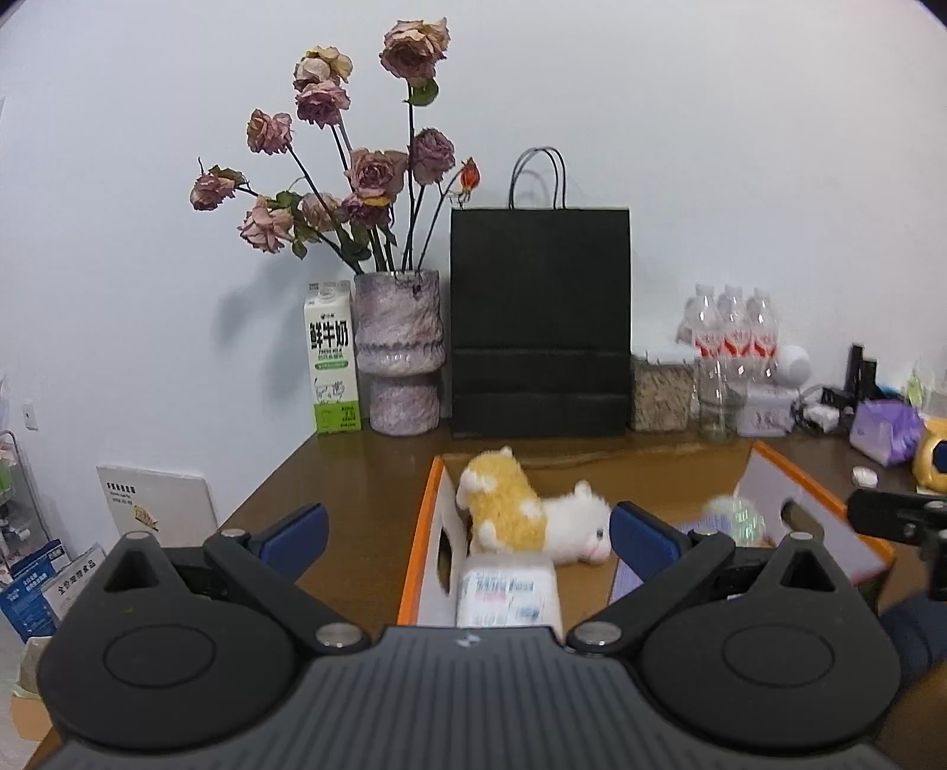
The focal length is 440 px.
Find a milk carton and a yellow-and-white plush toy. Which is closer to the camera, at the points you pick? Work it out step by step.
Milk carton: pixel (330, 332), depth: about 63.8 cm
Yellow-and-white plush toy: pixel (567, 528), depth: about 33.3 cm
Depths: 33.3 < 63.8
Answer: yellow-and-white plush toy
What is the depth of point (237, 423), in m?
0.802
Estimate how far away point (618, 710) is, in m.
0.042
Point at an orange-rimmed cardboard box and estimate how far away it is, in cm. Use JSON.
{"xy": [672, 482], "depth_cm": 40.4}
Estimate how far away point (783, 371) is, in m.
0.635
